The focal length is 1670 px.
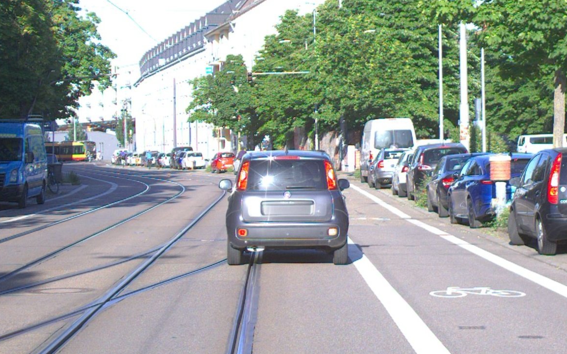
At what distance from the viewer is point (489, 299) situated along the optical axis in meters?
16.9

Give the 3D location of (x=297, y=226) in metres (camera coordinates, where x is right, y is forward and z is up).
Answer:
(0.18, 21.08, -0.61)

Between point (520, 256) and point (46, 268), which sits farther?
point (520, 256)

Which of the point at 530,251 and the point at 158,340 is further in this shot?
the point at 530,251

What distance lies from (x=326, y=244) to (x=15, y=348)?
8395 mm

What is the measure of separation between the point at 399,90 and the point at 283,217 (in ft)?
175

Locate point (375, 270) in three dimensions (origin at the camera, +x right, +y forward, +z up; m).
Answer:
(1.16, 21.10, -1.17)

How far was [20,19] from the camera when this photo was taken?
1784 inches

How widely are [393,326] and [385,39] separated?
6029cm

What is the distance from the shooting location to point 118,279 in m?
20.0

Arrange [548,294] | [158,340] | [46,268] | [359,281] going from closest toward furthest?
[158,340]
[548,294]
[359,281]
[46,268]

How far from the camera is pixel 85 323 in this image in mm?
14849

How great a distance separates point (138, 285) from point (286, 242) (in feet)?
7.49

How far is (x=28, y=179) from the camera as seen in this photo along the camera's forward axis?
4874 centimetres

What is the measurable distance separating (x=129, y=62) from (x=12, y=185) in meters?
31.0

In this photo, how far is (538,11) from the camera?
91.2 feet

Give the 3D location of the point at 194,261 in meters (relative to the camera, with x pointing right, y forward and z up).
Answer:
(-1.22, 22.84, -1.15)

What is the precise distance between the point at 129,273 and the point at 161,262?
203cm

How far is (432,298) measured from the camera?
1700 centimetres

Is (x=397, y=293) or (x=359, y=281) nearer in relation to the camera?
(x=397, y=293)

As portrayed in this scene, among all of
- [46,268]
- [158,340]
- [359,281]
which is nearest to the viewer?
[158,340]

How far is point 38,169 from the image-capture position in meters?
49.1

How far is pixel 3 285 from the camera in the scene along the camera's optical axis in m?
19.3
